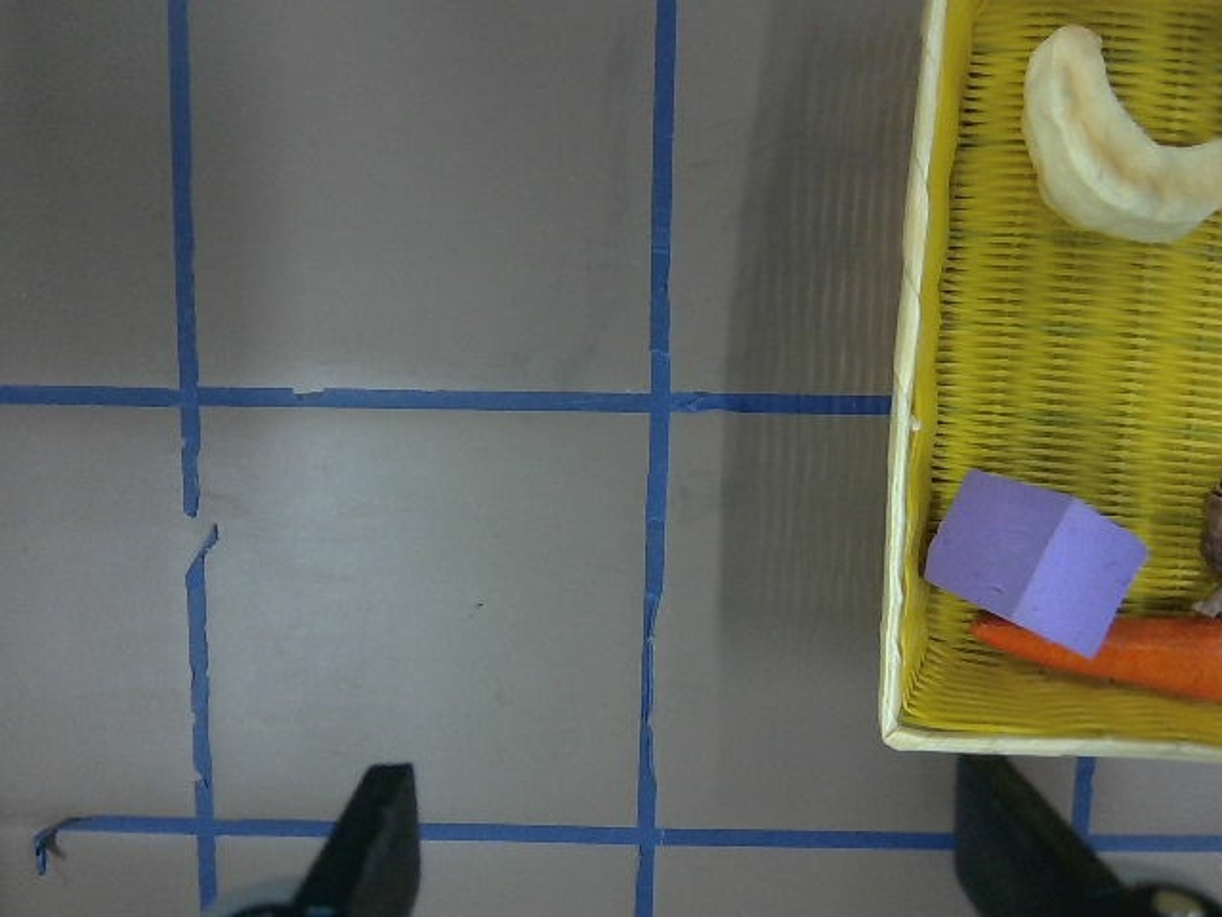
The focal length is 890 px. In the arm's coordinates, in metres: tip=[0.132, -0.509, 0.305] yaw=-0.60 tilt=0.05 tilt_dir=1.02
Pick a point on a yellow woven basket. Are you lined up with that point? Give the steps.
Yellow woven basket: pixel (1058, 352)
Where the gripper would land: (644, 538)
Gap right in the image: about 0.209 m
Gap up in the image: about 0.092 m
Image right, in the arm's axes = (cos(yaw), sin(yaw)) = (cos(-0.60), sin(-0.60)) = (0.825, -0.565)
Image up, in the arm's axes = (-sin(yaw), cos(yaw)) = (0.565, 0.825)
Move = gap right * image right + gap up * image up = 0.209 * (0.825, -0.565) + 0.092 * (0.565, 0.825) = (0.224, -0.042) m
Goal = tip + move = (0.132, -0.509) + (0.224, -0.042) = (0.356, -0.551) m
Length of the move = sqrt(0.224^2 + (-0.042)^2) = 0.228 m
Lined up (within 0.02 m)? 0.228 >= 0.02, so no
